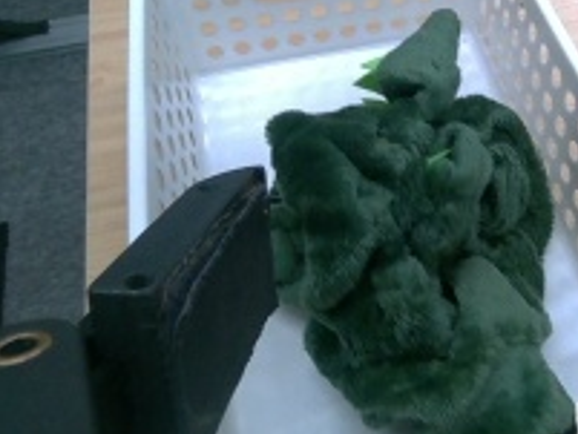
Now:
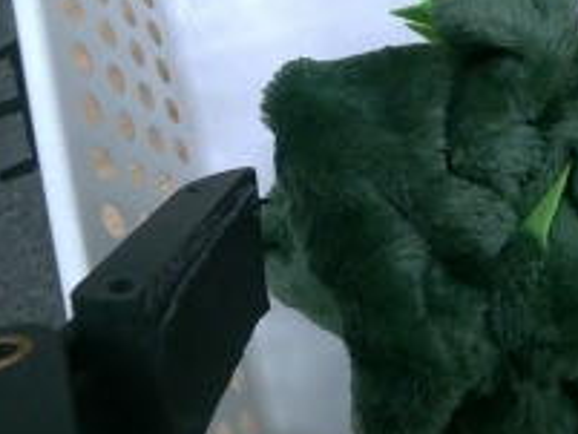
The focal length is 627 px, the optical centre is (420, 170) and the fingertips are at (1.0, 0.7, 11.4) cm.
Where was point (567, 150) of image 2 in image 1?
[449, 137]
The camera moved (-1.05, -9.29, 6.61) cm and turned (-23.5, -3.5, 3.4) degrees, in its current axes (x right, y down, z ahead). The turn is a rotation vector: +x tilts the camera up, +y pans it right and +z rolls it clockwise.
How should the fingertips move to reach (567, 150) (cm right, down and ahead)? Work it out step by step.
Same point in image 1: (449, 137)
Lens distortion: small
Corrected for the turn = (449, 137) rotated by (23.5, 3.5, -3.4) degrees = (483, -147)
Parallax in y = -147 - 150 = -297 px
Pixels from centre = -147 - 170 = -317 px
Depth = (focal length × move down - pixels from centre × move ahead) / parallax = (627 × (-9.29) - (-317) × 6.61) / (-297) = (-5824.83 - (-2095.37)) / (-297) = -3729.46 / (-297) = 12.6 cm
Right of the camera = (x - centre x) × depth / focal length = (567 - 420) × 12.6 / 627 = 3.0 cm
Down from the camera = (y - centre y) × depth / focal length = (150 - 170) × 12.6 / 627 = -0.4 cm
From the fingertips = (right, down, depth) - fingertips = (3.0, -0.4, 12.6) - (1.0, 0.7, 11.4) = (2.0, -1.1, 1.2) cm
Between the fingers? maybe
